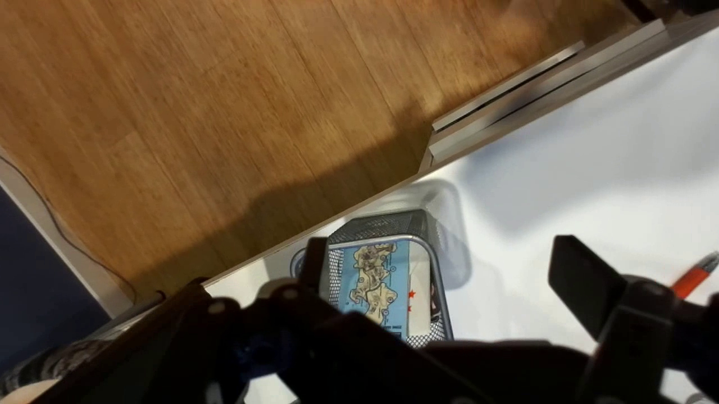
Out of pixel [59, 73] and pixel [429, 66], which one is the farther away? pixel [59, 73]
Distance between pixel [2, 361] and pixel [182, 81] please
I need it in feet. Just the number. 3.1
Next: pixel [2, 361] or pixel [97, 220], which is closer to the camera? pixel [2, 361]
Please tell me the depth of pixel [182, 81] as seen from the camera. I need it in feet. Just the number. 3.9
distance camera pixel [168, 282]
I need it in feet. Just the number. 4.6
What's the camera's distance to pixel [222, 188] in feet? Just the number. 4.1
